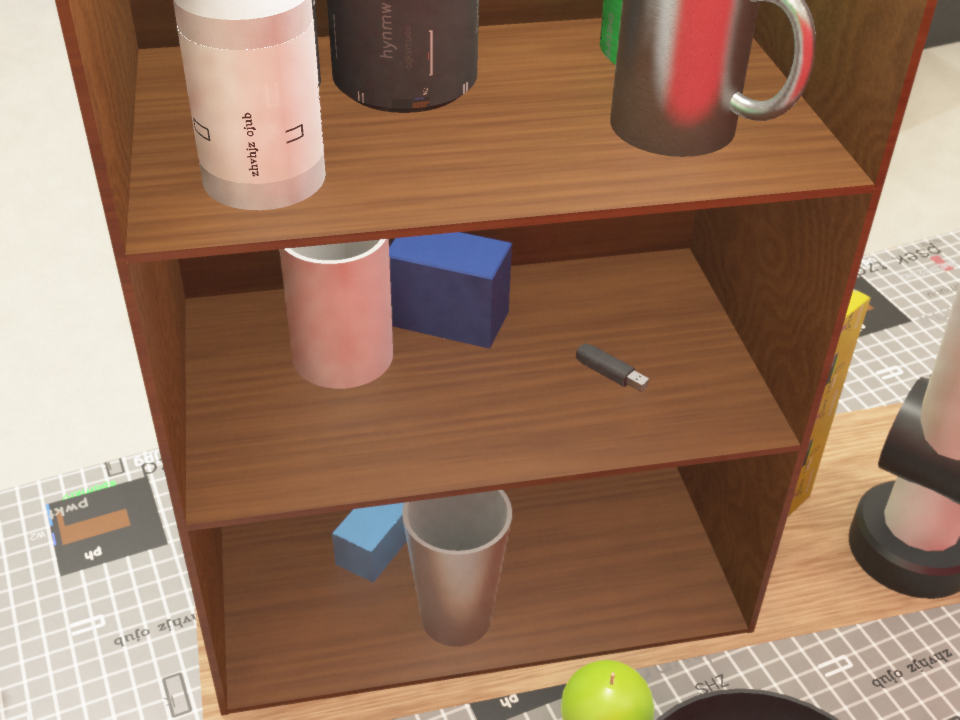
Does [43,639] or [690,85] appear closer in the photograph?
[690,85]

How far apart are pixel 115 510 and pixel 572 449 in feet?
1.34

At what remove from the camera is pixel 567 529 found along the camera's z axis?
899mm

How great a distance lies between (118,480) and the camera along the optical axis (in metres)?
0.94

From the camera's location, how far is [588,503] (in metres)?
0.92

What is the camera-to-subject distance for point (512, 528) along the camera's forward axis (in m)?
0.90

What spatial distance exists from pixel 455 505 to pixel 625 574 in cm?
15.4

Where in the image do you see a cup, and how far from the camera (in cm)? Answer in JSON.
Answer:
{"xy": [457, 575], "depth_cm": 74.9}

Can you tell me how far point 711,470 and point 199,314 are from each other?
39.2 centimetres

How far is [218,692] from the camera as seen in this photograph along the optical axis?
758 mm

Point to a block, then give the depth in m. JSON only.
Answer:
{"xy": [450, 286], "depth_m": 0.747}

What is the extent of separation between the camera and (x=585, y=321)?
2.610 ft

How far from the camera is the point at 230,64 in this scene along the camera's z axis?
1.665ft

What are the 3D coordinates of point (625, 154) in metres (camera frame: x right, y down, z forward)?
(0.076, -0.107, 0.603)

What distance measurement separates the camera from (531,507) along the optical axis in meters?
0.92

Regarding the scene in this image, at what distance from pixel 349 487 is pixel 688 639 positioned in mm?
299

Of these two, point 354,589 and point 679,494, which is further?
point 679,494

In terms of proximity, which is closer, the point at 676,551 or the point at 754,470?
the point at 754,470

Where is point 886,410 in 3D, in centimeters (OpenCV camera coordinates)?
(35.7, 4.4, 101.5)
